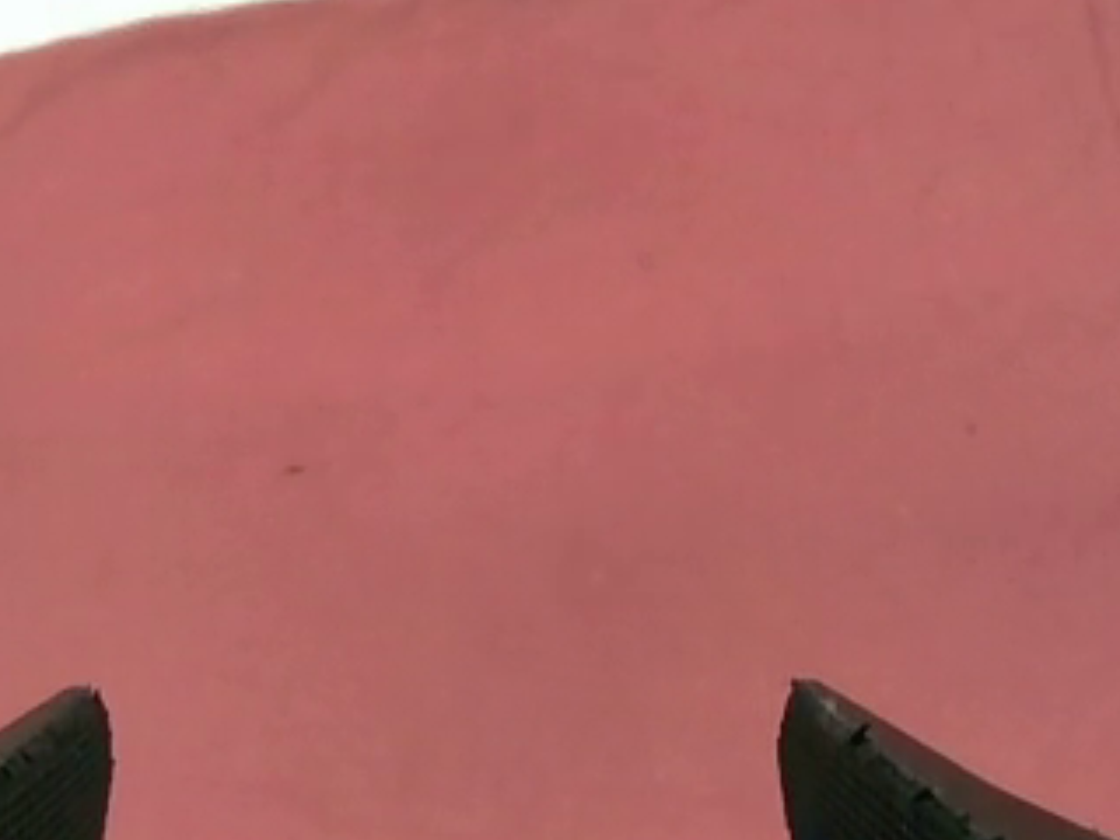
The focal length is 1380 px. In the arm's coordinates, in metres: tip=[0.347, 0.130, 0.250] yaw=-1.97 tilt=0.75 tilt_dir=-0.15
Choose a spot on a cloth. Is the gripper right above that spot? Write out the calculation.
Cloth: pixel (442, 379)
Going straight down, the gripper lands at: (651, 450)
Offset right in the image ≈ -0.058 m
Offset up in the image ≈ 0.019 m
Image right, in the arm's axes = (cos(yaw), sin(yaw)) = (cos(-1.97), sin(-1.97)) = (-0.389, -0.921)
Image up, in the arm's axes = (-sin(yaw), cos(yaw)) = (0.921, -0.389)
Move = offset right × image right + offset up × image up = -0.058 × (-0.389, -0.921) + 0.019 × (0.921, -0.389) = (0.040, 0.046) m
Goal = tip + move = (0.347, 0.130) + (0.040, 0.046) = (0.387, 0.176) m
Distance to move = √(0.040² + 0.046²) = 0.061 m
Lined up (within 0.02 m)? 0.061 ≥ 0.02, so no
